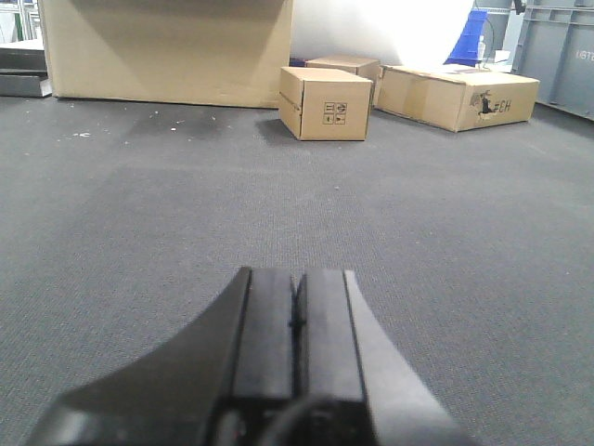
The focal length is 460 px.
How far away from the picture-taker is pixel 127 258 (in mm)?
378

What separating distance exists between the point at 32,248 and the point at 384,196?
366mm

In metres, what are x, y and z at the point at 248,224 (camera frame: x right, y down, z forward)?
(-0.038, 0.022, 0.450)

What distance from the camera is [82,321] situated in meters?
0.30

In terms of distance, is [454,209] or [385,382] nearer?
[385,382]

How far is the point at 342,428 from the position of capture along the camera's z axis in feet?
0.24

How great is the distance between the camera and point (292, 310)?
102 millimetres

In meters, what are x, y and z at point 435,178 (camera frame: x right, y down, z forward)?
(0.197, -0.031, 0.611)

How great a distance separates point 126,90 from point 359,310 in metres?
0.88

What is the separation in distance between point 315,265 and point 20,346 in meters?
0.22

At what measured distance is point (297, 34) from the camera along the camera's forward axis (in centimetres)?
107.8

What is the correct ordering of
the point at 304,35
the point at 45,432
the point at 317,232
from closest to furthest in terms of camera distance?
the point at 45,432 < the point at 317,232 < the point at 304,35

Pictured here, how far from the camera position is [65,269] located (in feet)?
1.17

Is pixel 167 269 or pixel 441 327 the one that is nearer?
pixel 441 327

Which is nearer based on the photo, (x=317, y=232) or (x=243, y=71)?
(x=317, y=232)

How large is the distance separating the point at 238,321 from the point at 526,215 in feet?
1.66

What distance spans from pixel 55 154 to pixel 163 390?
0.61 metres

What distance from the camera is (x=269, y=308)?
103mm

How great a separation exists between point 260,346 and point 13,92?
3.164 feet

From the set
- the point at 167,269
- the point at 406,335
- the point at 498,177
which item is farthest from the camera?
the point at 498,177

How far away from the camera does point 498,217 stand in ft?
1.66

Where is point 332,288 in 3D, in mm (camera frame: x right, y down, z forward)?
(11, 21, 112)

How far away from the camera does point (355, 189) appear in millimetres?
556
